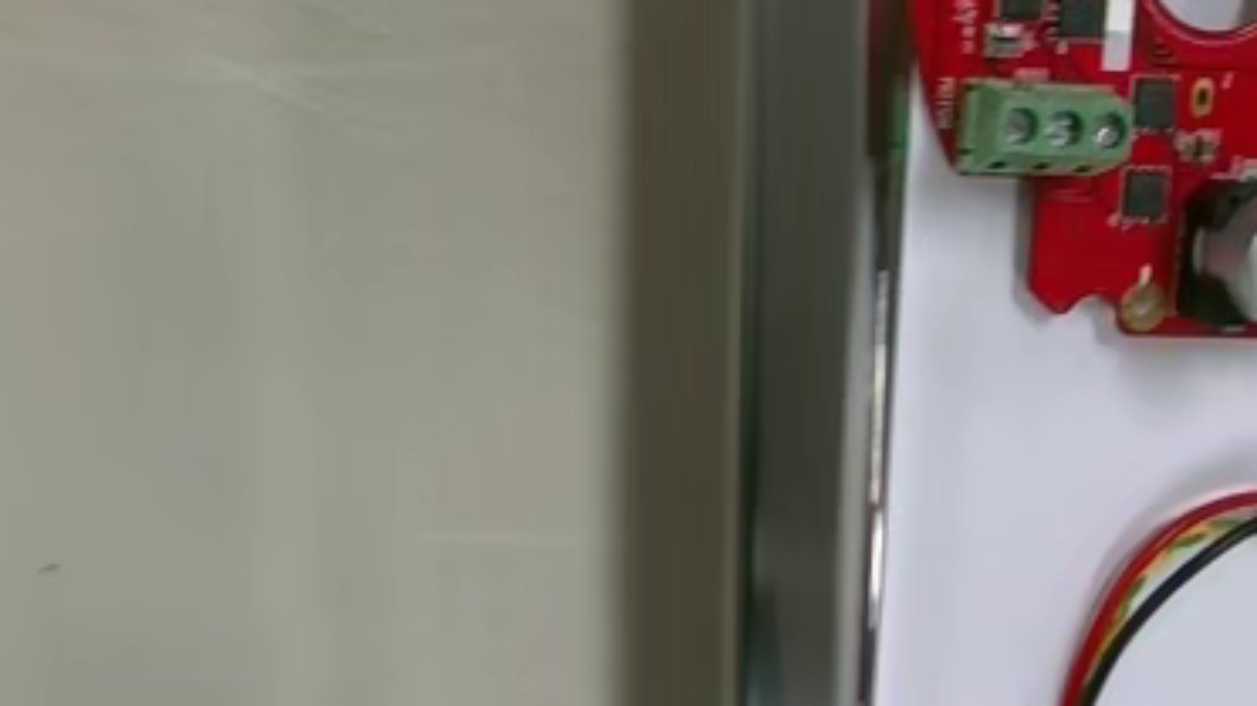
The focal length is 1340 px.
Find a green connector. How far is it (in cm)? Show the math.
Location: (995, 123)
Opposite edges: (1042, 174), (1047, 87)
Apparent size = sqrt((1047 - 1042)**2 + (174 - 87)**2) = 87 px
True size ~ 1.0 cm
Depth = focal length * true size / apparent size = 1340 * 1.0 / 87 = 15.4 cm
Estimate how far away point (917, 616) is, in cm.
17.1
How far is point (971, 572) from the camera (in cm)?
17.2
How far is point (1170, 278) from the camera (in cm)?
16.6
